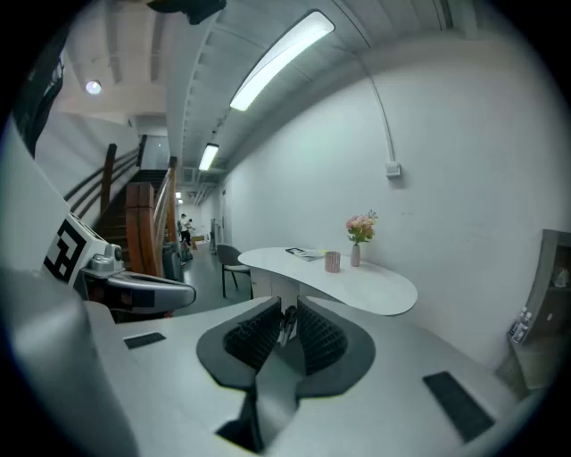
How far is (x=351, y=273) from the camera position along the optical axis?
26.75 inches

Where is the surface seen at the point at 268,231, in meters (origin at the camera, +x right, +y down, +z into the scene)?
(-0.266, 0.037, 1.784)

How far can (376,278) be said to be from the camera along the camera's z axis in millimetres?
587

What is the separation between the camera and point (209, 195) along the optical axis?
419.9 centimetres

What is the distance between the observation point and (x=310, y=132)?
3.832 ft

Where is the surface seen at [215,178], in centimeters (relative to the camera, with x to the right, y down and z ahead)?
(-209.2, -146.5, 349.0)

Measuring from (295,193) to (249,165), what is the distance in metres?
1.249

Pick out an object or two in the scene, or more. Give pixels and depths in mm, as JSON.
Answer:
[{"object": "marker", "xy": [285, 326], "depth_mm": 97}]

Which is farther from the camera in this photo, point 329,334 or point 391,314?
point 391,314

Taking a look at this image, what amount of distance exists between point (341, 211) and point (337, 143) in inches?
23.02

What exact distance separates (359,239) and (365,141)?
2.412 ft

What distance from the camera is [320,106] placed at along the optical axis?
1.047 m

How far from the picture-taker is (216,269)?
8.319 feet

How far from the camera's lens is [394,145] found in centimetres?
67.8

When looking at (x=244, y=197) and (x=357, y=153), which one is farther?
(x=244, y=197)

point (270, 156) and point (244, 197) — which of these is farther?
point (244, 197)

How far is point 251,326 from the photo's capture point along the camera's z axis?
0.212 feet

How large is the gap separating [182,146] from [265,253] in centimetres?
256.8
